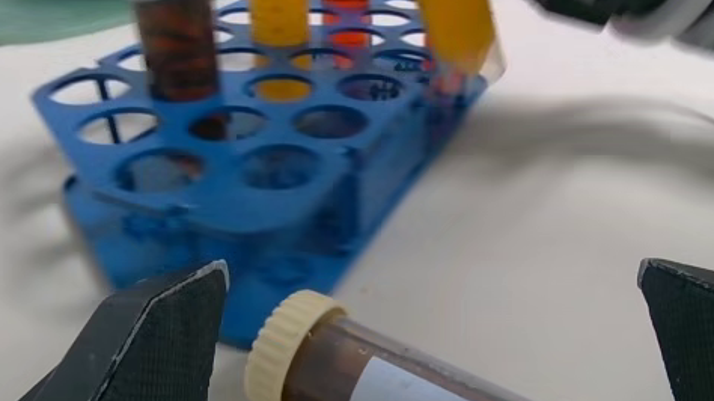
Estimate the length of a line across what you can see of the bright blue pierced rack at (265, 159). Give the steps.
Actual span ≈ 14.8 cm
Opposite edges: (86, 242), (427, 85)
Span in the image = sqrt((427 - 86)^2 + (242 - 85)^2) = 375 px
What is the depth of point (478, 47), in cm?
24.6
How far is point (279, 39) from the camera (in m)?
0.282
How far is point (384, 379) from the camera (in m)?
0.145
